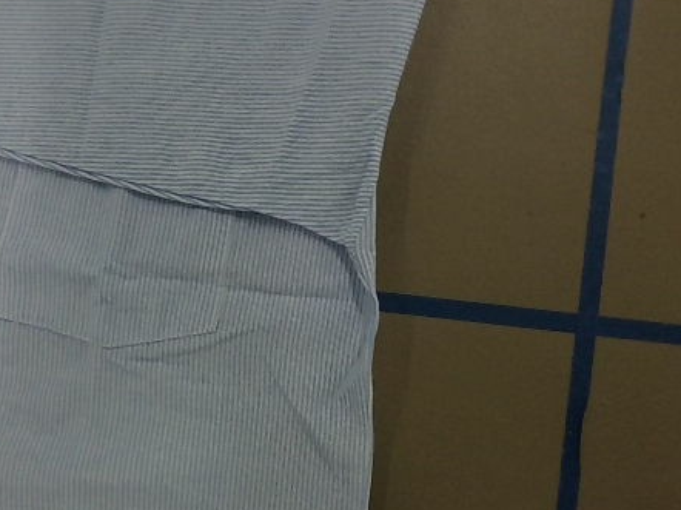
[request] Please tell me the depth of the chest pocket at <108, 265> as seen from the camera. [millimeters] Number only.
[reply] 355
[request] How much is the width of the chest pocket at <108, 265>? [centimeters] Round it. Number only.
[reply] 8
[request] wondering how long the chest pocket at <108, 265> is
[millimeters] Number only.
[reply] 117
